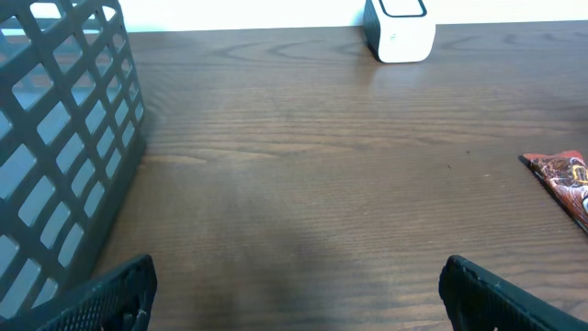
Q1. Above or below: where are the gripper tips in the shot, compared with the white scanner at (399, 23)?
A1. below

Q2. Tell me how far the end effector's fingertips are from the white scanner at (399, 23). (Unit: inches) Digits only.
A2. 17.2

